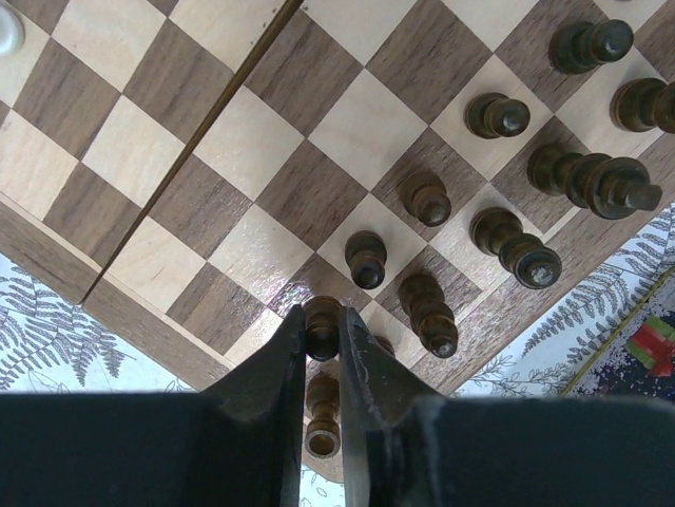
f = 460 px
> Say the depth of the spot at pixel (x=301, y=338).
About 10.9 cm
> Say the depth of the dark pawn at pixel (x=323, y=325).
About 12.1 cm
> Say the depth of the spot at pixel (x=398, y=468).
About 3.0 cm
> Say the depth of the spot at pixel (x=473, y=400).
About 3.3 cm
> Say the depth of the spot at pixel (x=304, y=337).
About 11.1 cm
